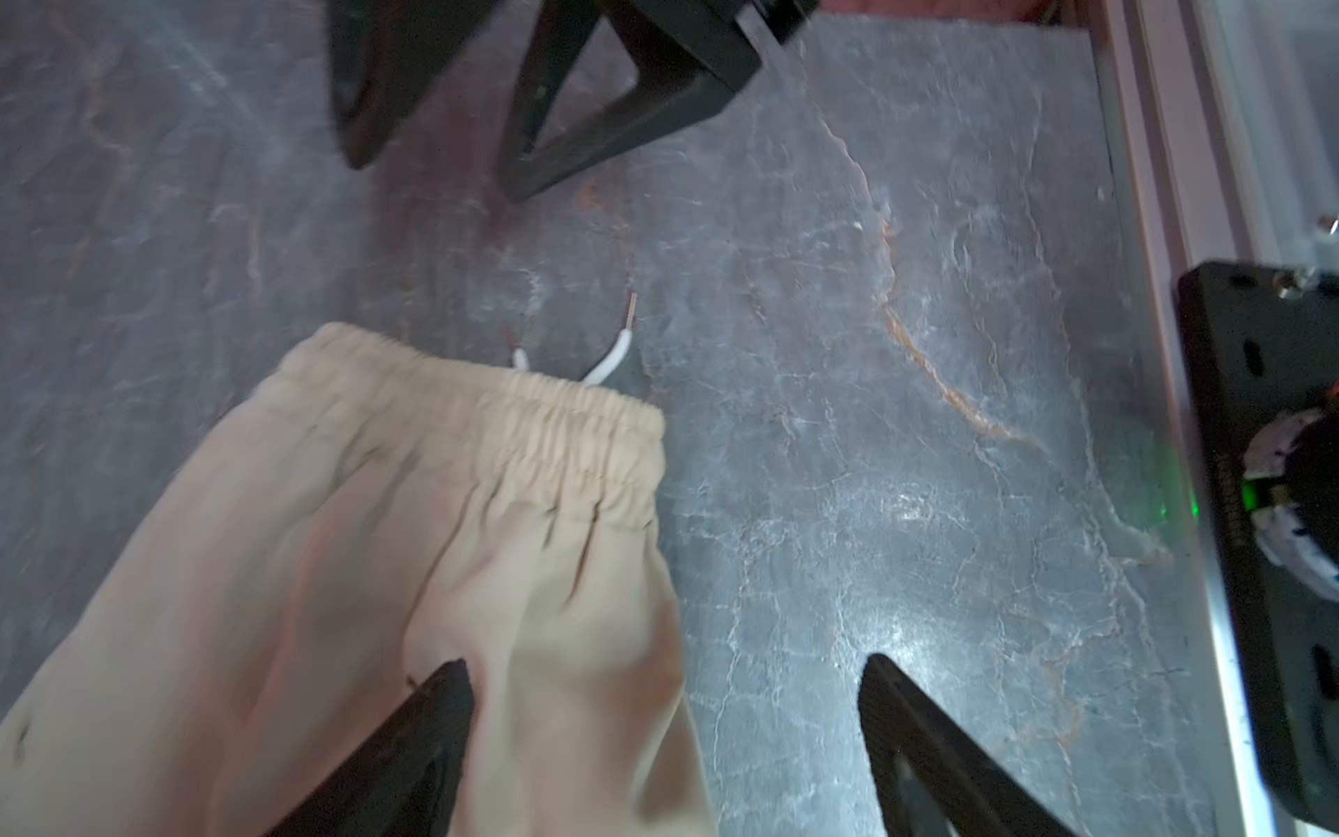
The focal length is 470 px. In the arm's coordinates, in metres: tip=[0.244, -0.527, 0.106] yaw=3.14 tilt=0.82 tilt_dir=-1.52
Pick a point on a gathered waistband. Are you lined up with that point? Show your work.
Gathered waistband: pixel (508, 405)
Spot straight below the gripper: (671, 653)
Gap right in the image ≈ -0.057 m
Gap up in the image ≈ 0.077 m
Image right, in the arm's axes = (cos(yaw), sin(yaw)) = (cos(3.14), sin(3.14)) = (-1.000, 0.002)
Image up, in the arm's axes = (-sin(yaw), cos(yaw)) = (-0.002, -1.000)
Move = gap right · image right + gap up · image up = -0.057 · (-1.000, 0.002) + 0.077 · (-0.002, -1.000) = (0.057, -0.077) m
Target = tip + move = (0.244, -0.527) + (0.057, -0.077) = (0.301, -0.604) m
Distance to move = √(0.057² + (-0.077)²) = 0.096 m
Lined up (within 0.02 m)? 0.096 ≥ 0.02, so no
